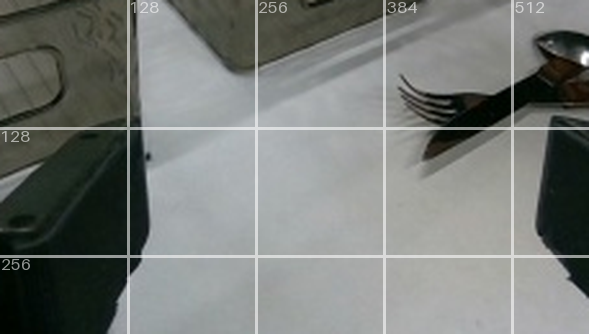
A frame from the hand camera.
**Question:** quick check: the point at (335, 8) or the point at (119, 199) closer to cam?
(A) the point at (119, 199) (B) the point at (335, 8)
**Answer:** A

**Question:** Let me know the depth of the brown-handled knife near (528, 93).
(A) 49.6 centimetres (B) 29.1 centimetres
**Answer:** B

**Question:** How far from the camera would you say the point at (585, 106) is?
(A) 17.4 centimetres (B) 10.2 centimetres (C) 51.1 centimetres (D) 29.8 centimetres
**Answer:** D

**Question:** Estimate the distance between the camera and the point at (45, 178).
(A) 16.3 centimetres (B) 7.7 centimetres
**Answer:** B

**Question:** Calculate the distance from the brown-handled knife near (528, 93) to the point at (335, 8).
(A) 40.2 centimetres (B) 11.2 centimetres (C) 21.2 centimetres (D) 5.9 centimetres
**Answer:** B

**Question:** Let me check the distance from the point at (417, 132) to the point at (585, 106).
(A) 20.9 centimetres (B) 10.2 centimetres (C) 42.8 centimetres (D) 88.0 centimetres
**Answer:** B

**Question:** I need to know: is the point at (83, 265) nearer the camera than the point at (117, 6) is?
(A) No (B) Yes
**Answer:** B

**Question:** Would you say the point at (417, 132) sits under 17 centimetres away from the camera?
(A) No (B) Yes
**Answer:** A

